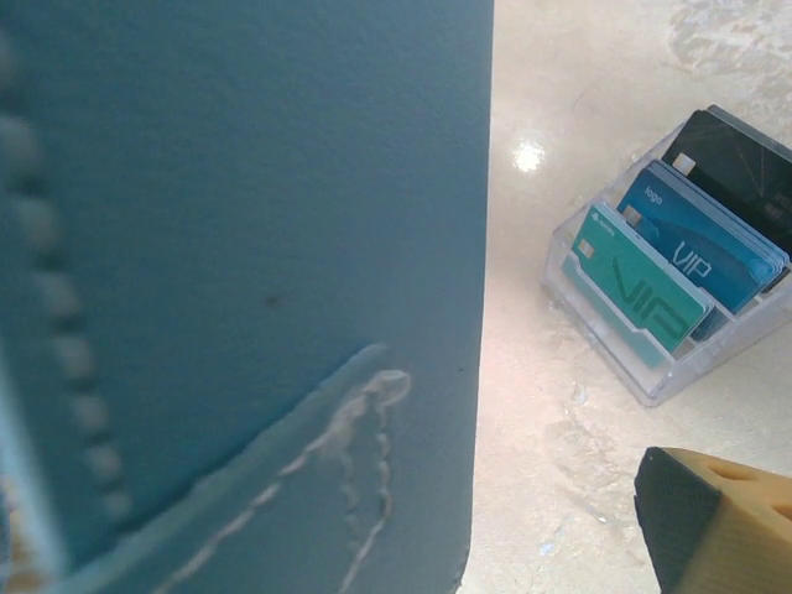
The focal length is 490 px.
Query: Where would you grab the teal-green plastic card near (634, 295), its left or right side, to pull it out toward the nearest side edge of the image?
Result: Right.
Query: If only the left half of the picture were blacked out, would the teal-green plastic card near (634, 295) be mostly blacked out too?
Result: No.
